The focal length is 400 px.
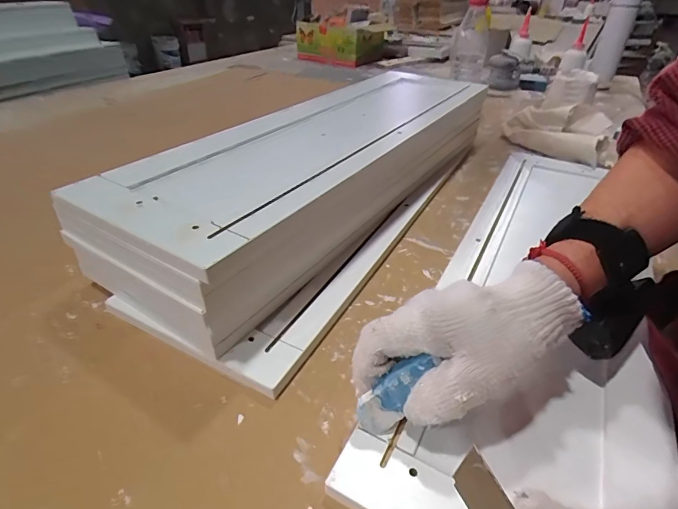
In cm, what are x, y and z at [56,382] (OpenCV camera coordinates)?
(-21.0, 9.5, 29.8)

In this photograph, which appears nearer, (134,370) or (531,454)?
(531,454)

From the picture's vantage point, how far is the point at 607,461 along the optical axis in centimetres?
24.5

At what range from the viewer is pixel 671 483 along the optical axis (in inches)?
9.08

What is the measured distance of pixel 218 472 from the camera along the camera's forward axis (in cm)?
24.5

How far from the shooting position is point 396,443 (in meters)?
0.248

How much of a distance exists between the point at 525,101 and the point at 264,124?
0.609m

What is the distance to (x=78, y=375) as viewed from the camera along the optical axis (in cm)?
30.1

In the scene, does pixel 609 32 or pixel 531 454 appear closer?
pixel 531 454

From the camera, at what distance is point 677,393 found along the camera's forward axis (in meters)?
0.260

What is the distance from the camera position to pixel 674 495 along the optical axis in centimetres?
22.6

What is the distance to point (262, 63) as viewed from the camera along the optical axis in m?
1.443

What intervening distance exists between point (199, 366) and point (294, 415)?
8.4 cm

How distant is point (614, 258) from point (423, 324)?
0.447ft

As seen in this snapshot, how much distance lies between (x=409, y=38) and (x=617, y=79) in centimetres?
75.9

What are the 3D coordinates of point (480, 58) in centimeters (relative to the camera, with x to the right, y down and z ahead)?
(26.2, -36.3, 74.2)

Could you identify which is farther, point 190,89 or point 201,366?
point 190,89

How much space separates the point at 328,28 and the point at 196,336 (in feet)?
4.364

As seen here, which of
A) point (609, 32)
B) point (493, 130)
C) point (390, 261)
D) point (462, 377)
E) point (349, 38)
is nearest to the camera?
point (462, 377)

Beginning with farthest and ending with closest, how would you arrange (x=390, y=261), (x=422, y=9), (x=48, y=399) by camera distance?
(x=422, y=9), (x=390, y=261), (x=48, y=399)

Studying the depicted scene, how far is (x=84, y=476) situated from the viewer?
239 millimetres

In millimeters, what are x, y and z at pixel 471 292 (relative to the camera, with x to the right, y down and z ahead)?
(80, 23, 240)

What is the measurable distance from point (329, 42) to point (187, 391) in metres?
1.291
